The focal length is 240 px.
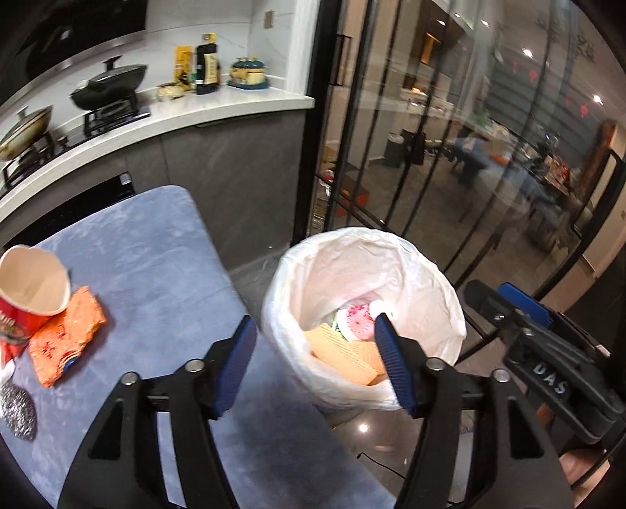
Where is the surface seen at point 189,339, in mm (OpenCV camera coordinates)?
(-126, 86, 208)

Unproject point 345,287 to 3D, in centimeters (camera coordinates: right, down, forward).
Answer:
(5.7, 6.0, 42.9)

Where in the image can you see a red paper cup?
[33,288]

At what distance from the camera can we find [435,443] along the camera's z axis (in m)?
0.040

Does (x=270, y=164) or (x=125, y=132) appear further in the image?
(x=270, y=164)

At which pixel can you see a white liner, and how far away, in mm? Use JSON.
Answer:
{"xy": [411, 251], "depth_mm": 350}

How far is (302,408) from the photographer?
0.186 metres

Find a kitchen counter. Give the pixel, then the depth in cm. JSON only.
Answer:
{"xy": [164, 118], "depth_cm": 49.1}

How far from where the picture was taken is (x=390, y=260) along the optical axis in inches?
14.77

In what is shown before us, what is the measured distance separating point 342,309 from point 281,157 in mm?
633

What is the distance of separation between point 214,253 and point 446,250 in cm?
59.7

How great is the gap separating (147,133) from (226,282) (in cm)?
54.1

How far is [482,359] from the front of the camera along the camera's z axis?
0.949m

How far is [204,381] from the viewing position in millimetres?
68

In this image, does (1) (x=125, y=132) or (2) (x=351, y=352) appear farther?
(1) (x=125, y=132)

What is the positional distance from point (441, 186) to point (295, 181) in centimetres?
60.1

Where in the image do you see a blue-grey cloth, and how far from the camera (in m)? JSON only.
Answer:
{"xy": [157, 266], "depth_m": 0.259}

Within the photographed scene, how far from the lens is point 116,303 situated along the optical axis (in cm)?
21.1

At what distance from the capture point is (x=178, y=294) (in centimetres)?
24.0

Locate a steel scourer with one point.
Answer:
(18, 411)

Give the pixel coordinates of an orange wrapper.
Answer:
[65, 337]

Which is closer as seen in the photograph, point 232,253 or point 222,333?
point 222,333

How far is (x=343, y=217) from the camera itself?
94.4cm
